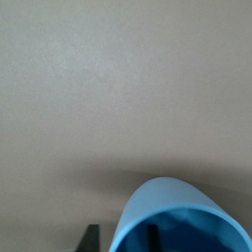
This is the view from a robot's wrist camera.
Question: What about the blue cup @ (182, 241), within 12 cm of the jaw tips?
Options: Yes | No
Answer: Yes

